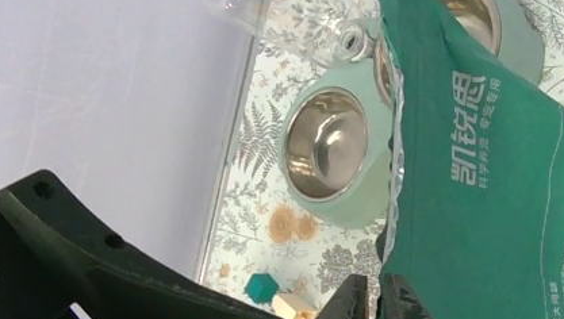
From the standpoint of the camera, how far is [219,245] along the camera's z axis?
79.0cm

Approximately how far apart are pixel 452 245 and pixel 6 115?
0.636 metres

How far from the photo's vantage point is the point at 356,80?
0.587 meters

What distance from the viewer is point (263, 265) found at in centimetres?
72.1

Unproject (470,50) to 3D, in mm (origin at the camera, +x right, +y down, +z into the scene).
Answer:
(65, -38, 199)

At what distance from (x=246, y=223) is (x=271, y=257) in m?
0.065

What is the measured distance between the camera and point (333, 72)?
2.013 feet

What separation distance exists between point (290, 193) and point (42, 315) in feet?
1.398

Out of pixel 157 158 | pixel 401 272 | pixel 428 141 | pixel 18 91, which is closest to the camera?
pixel 401 272

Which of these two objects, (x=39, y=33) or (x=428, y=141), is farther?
(x=39, y=33)

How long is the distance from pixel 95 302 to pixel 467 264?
139 mm

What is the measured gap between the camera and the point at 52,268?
0.767ft

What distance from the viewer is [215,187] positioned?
2.722 feet

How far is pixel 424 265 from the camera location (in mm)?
169

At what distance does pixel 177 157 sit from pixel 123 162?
0.078 m

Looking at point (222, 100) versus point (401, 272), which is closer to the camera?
point (401, 272)

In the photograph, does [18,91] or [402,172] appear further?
[18,91]

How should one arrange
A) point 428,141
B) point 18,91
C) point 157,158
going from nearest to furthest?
point 428,141, point 18,91, point 157,158

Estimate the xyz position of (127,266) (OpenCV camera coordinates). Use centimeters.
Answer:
(-5.5, 4.0, 22.1)

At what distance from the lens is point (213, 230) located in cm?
80.5

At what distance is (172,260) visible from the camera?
33.34 inches

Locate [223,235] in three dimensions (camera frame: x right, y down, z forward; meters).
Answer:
(-0.074, 0.102, 0.787)

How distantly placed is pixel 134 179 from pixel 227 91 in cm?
17.4
